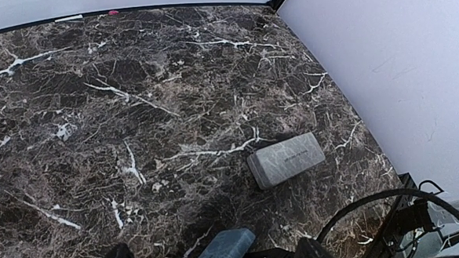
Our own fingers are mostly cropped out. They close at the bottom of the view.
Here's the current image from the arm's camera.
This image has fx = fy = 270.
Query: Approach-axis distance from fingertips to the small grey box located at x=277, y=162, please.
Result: around 304 millimeters
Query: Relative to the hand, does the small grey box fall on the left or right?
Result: right
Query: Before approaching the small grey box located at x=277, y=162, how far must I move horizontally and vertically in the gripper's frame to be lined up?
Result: 107 millimeters right, then 166 millimeters down
